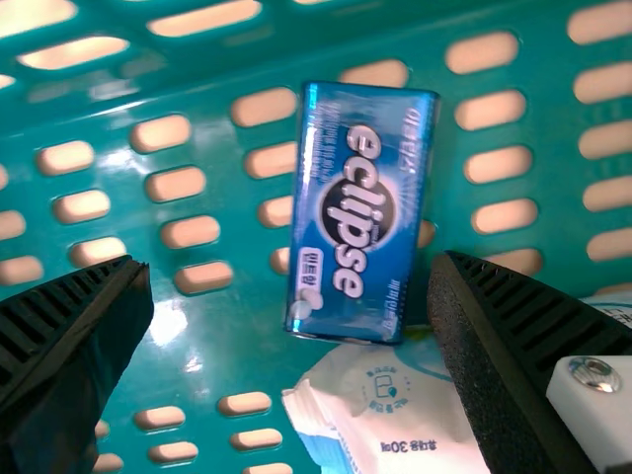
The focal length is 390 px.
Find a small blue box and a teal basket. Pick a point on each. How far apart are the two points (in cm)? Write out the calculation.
Small blue box: pixel (365, 133), depth ≈ 10.9 cm
Teal basket: pixel (540, 204), depth ≈ 13.1 cm
Difference in the image plane ≈ 6.5 cm
Depth difference = 13.1 - 10.9 = 2.2 cm
Total distance = sqrt(difference in the image plane^2 + depth difference^2) = sqrt(6.5^2 + 2.2^2) = 6.9 cm
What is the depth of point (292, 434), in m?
0.159
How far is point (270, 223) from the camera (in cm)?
13.8
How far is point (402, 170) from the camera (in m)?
0.110
